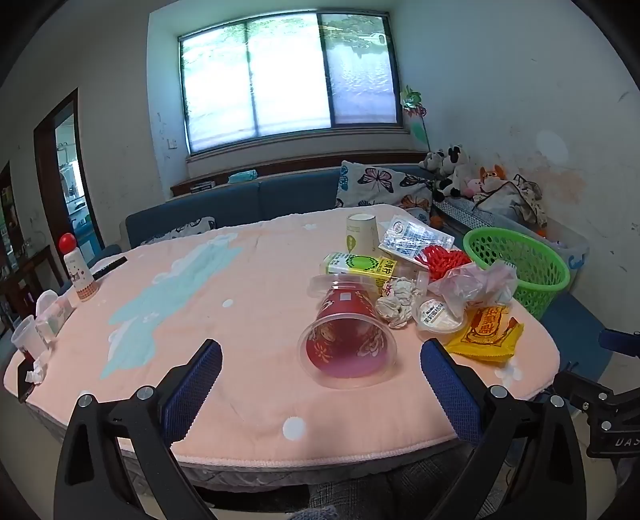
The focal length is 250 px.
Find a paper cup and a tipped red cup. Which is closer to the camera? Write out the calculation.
Paper cup: pixel (362, 232), depth ≈ 42.4 cm
Tipped red cup: pixel (346, 340), depth ≈ 28.0 cm
Compare the depths: 28.0 < 42.4
Closer: tipped red cup
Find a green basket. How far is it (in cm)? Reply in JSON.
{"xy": [520, 264], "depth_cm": 48.6}
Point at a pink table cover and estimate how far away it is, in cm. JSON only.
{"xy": [240, 304], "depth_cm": 37.9}
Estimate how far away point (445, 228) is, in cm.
134.1
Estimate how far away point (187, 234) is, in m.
1.325
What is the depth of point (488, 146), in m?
1.034
